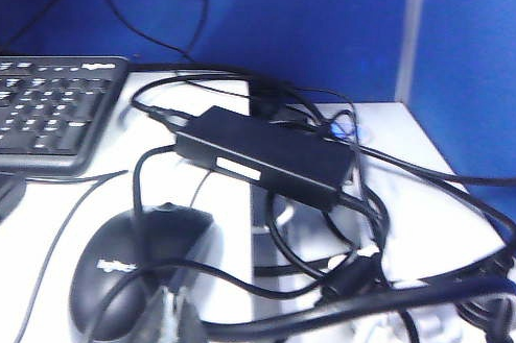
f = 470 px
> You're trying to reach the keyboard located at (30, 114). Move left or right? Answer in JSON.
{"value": "left"}
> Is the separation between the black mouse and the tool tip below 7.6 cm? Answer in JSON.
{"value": false}
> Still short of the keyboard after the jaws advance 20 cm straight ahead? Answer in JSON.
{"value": true}
